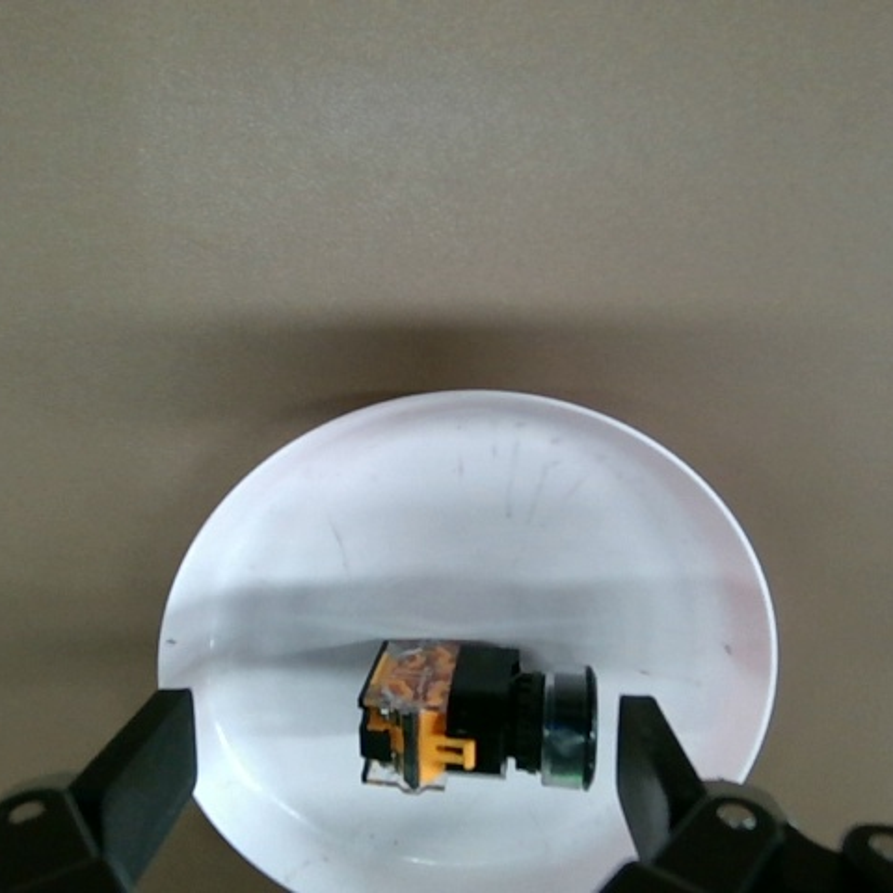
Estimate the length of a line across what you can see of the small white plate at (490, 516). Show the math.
Actual size: about 18.1 cm
Edge pixels: (160, 641), (774, 641)
Size in the image = 774 - 160 = 614 px
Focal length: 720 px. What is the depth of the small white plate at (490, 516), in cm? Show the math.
Distance from the camera = focal length * actual size / size in the image = 720 * 18.1 / 614 = 21.2 cm
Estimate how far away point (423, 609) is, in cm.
22.7
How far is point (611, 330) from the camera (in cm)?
20.7
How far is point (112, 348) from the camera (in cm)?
20.4
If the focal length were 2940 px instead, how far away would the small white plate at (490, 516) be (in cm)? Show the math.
Distance from the camera = focal length * actual size / size in the image = 2940 * 18.1 / 614 = 86.7 cm
